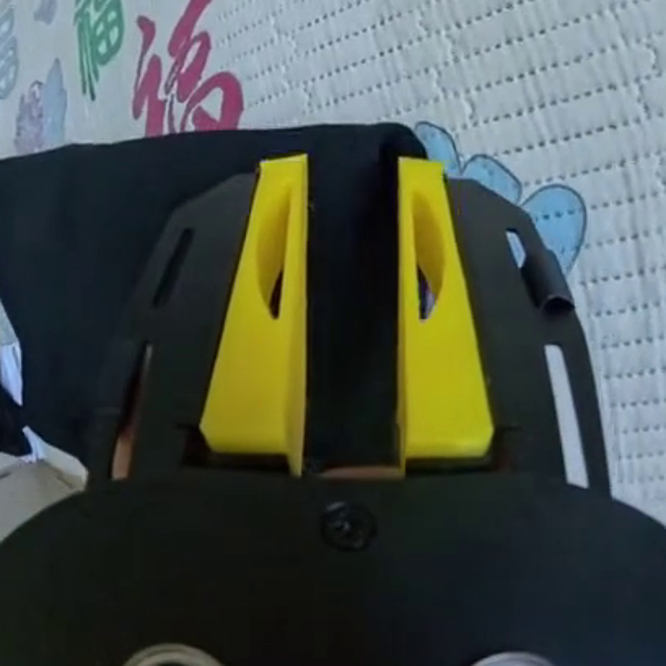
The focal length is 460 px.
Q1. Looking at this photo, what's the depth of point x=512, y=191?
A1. 15.9 cm

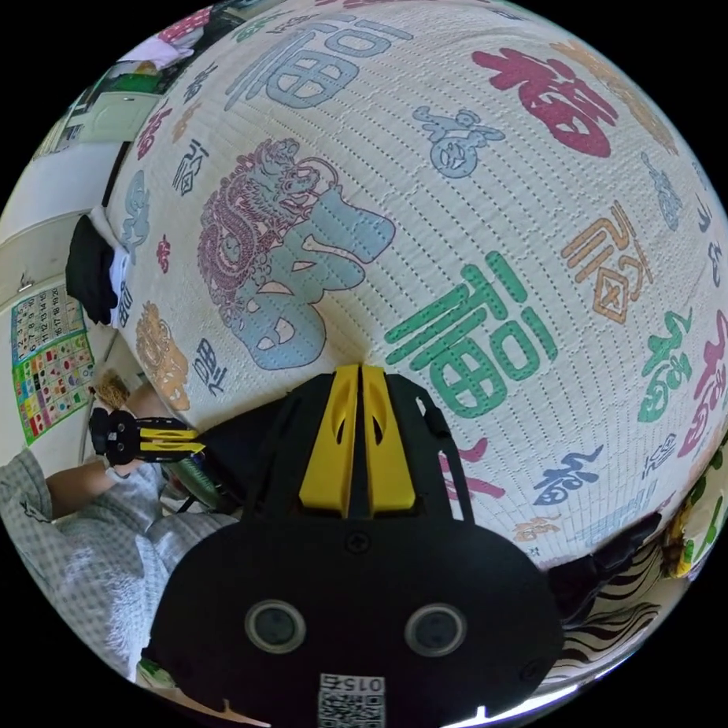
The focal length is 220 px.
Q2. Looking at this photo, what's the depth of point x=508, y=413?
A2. 13.9 cm

